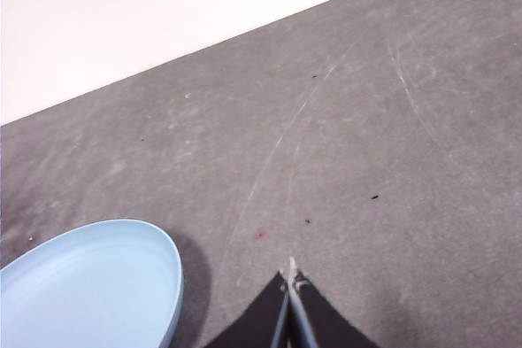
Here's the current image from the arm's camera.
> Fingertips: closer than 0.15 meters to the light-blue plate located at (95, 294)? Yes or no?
no
